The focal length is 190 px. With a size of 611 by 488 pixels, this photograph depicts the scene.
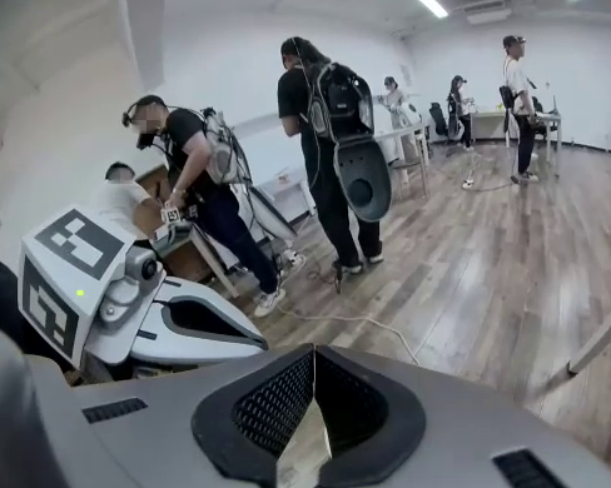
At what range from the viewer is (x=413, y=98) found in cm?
349.2

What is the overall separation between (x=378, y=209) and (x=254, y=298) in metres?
1.21

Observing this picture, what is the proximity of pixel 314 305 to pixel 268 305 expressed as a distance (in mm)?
359

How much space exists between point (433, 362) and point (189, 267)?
2350 millimetres

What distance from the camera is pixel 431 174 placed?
245.8 centimetres

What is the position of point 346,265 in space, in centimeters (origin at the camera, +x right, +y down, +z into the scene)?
(29.5, 15.9, 133.3)

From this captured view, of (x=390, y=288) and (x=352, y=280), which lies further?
(x=352, y=280)

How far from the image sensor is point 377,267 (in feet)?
4.30

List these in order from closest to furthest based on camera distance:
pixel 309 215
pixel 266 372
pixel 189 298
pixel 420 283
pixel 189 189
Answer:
pixel 266 372, pixel 189 298, pixel 189 189, pixel 420 283, pixel 309 215

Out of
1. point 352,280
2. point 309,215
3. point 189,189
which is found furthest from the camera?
point 309,215

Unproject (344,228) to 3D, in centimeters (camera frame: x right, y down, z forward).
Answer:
(25.5, -10.2, 119.5)

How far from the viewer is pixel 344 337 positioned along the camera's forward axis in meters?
0.95

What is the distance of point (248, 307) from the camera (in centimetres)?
147.7

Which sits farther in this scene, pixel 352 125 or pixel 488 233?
pixel 488 233

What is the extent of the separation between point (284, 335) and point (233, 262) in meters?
1.27

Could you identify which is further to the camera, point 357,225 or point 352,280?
point 357,225

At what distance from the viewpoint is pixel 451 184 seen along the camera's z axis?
196.3cm

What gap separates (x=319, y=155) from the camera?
962 millimetres

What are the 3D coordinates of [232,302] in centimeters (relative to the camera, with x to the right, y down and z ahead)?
(-66.5, 52.0, 160.2)

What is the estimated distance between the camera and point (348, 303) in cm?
114.0

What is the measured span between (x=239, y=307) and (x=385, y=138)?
108.85 inches

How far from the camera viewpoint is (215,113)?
80.8cm

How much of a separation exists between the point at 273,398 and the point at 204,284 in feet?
7.79
